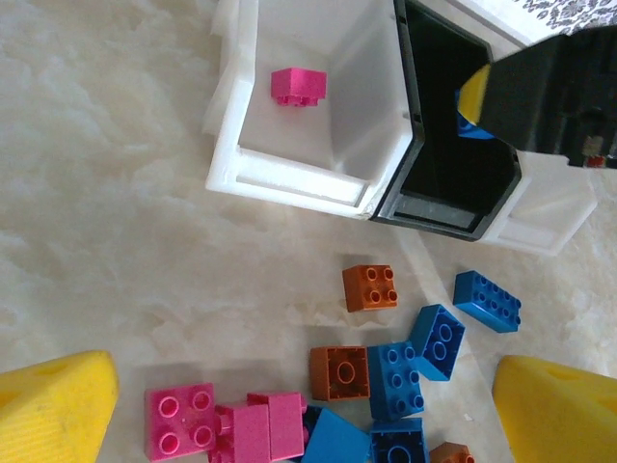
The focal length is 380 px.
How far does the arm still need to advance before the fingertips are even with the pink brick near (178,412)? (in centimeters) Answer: 5.9 cm
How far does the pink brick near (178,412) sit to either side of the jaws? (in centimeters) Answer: 6.2 cm to the left
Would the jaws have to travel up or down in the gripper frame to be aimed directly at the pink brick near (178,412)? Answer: down
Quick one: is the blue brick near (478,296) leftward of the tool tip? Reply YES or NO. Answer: NO
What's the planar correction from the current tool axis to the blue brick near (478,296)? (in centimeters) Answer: 14.7 cm to the right, 11.5 cm down
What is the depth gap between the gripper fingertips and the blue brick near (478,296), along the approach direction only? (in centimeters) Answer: 19.6 cm
